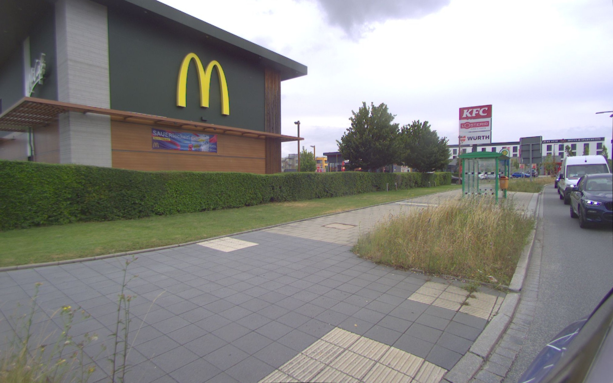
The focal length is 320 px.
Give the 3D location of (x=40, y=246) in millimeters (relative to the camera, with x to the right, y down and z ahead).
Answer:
(-4989, 1080, 6024)

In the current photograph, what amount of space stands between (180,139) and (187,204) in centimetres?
735

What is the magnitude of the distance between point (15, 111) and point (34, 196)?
8232 mm

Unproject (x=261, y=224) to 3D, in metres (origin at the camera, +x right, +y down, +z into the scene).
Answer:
(-1.15, 0.99, 8.83)

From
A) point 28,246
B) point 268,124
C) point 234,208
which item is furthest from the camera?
point 268,124

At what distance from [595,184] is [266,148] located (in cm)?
1726

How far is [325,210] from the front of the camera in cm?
1188

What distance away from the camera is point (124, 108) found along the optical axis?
49.6 feet

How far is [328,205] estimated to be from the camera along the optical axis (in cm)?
1342

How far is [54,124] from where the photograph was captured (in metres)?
14.7

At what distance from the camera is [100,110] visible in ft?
44.0

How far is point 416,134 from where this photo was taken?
102 feet

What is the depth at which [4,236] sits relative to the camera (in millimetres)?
7263

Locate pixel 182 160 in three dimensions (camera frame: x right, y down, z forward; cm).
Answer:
(-659, -144, 1745)

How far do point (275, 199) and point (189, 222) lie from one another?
19.9 feet

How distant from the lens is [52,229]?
7959 mm

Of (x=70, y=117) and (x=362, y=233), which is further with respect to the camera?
(x=70, y=117)

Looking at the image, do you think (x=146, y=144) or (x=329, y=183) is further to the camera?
(x=329, y=183)

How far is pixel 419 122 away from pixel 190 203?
87.6ft

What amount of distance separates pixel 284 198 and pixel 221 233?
24.7 ft

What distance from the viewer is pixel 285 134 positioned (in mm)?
22389

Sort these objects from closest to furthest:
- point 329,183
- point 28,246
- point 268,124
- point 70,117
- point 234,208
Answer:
point 28,246, point 234,208, point 70,117, point 329,183, point 268,124

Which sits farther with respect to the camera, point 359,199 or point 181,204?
point 359,199
